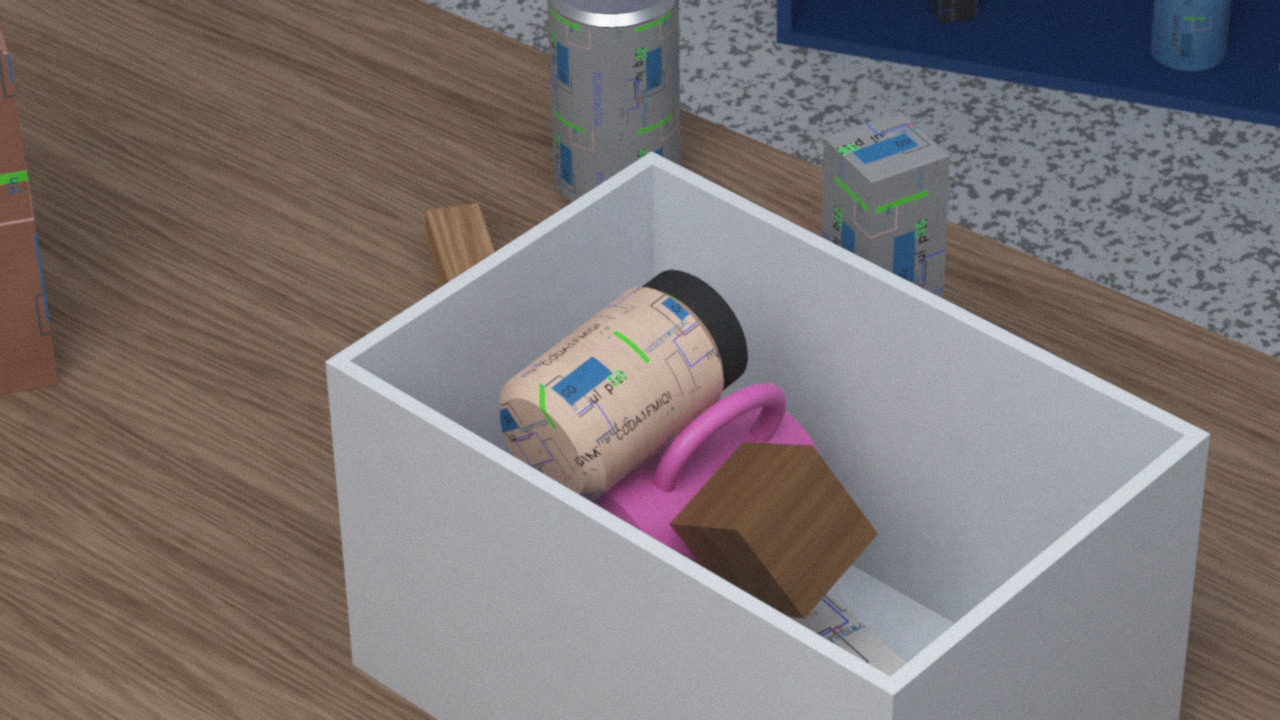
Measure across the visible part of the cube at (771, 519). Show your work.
Actual span ≈ 6.9 cm
Edges: (717, 470), (838, 579)
Apparent span = √((838 - 717)² + (579 - 470)²) = 163 px
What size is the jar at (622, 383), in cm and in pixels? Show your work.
Actual span ≈ 10.7 cm
Edges: (524, 462), (725, 301)
Apparent span = √((725 - 524)² + (462 - 301)²) = 258 px
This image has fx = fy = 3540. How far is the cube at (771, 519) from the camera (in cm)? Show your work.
Depth = focal length · actual span / apparent span = 3540 · 6.9 / 163 = 149.9 cm
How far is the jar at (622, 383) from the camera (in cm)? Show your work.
Depth = focal length · actual span / apparent span = 3540 · 10.7 / 258 = 146.8 cm
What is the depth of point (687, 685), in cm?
138.5
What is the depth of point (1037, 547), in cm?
150.6
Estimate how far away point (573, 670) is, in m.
1.437
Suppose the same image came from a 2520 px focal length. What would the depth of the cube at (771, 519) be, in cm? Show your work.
Depth = focal length · actual span / apparent span = 2520 · 6.9 / 163 = 106.7 cm
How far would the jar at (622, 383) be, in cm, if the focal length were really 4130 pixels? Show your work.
Depth = focal length · actual span / apparent span = 4130 · 10.7 / 258 = 171.3 cm
